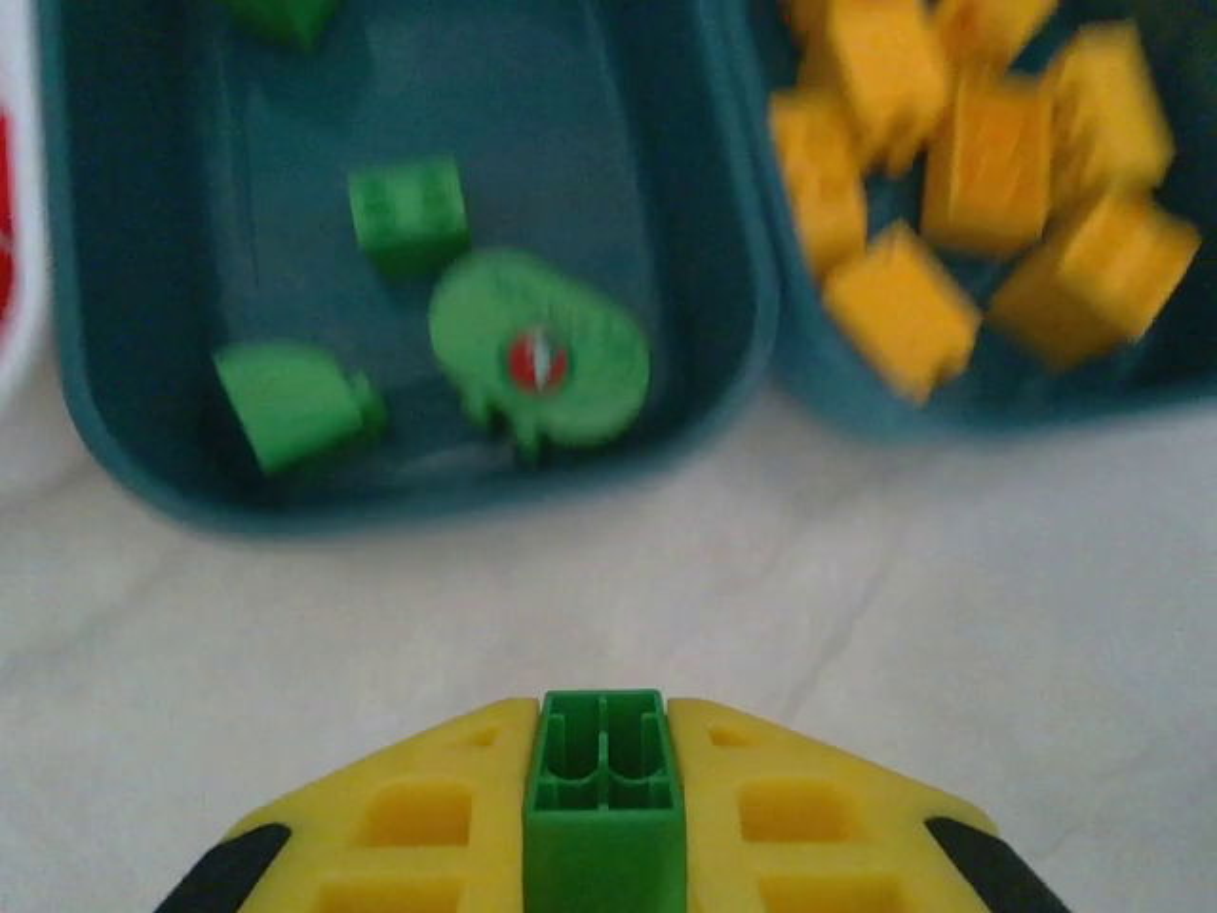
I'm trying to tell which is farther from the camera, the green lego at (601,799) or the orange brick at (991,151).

The orange brick is the farther one.

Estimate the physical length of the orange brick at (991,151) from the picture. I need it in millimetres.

My estimate is 55 millimetres.

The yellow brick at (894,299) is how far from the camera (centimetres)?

Close to 21.5 centimetres.

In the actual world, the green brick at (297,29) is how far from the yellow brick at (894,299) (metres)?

~0.206 metres

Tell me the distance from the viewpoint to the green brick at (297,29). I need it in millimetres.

The camera is 238 millimetres from the green brick at (297,29).

